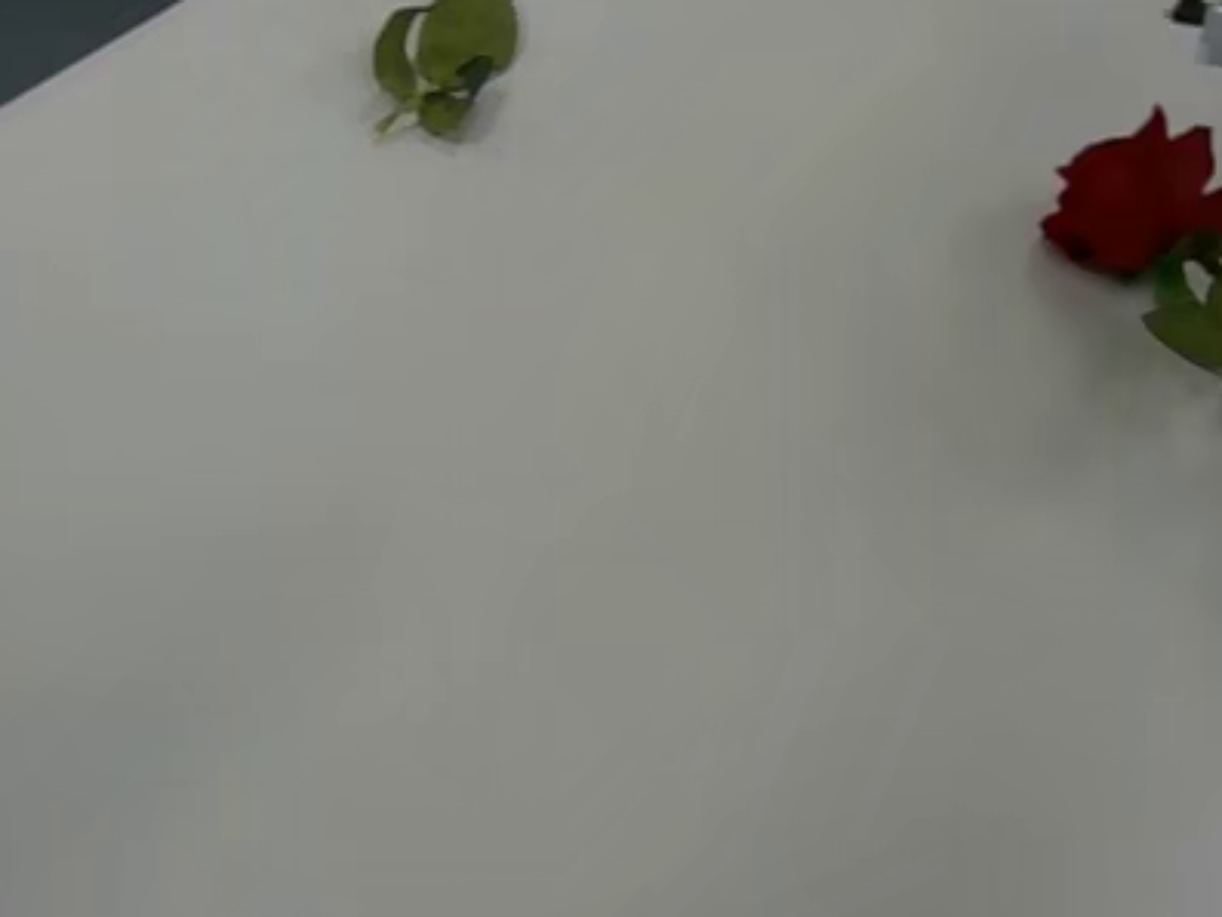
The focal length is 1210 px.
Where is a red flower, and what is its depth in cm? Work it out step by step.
Pixel: (1146, 195)
Opposite edges: (1108, 143), (1168, 250)
Size in the image = √((1168 - 1108)² + (250 - 143)²) = 123 px
True size ≈ 5.7 cm
Depth = focal length · true size / size in the image = 1210 · 5.7 / 123 = 56.1 cm
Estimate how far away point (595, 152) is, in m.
0.55
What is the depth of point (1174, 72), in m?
0.70
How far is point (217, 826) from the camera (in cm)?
35.5
